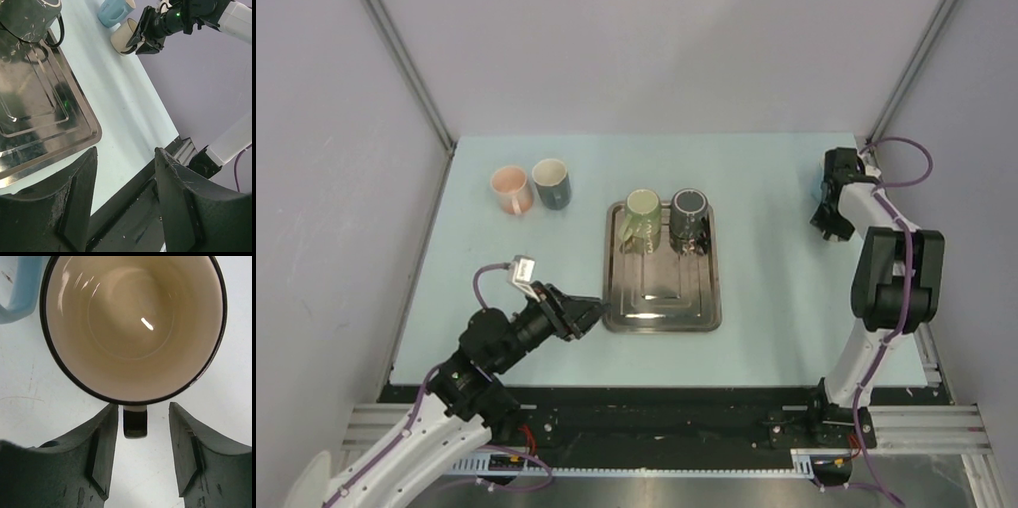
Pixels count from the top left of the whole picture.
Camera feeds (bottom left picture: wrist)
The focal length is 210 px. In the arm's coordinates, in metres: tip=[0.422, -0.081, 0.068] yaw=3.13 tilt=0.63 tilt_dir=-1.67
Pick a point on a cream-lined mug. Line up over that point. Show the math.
Cream-lined mug: at (132, 324)
Going straight down, the gripper lands at: (143, 406)
Offset right in the image ≈ -0.007 m
Offset up in the image ≈ 0.058 m
Image right, in the arm's axes = (cos(yaw), sin(yaw)) = (cos(3.13), sin(3.13)) = (-1.000, 0.012)
Image up, in the arm's axes = (-sin(yaw), cos(yaw)) = (-0.012, -1.000)
Move = offset right · image right + offset up · image up = -0.007 · (-1.000, 0.012) + 0.058 · (-0.012, -1.000) = (0.006, -0.058) m
New position = tip + move = (0.422, -0.081) + (0.006, -0.058) = (0.428, -0.139) m
Length of the move = √(0.006² + (-0.058)²) = 0.058 m
Lined up to begin with (within 0.02 m)? 0.058 ≥ 0.02, so no
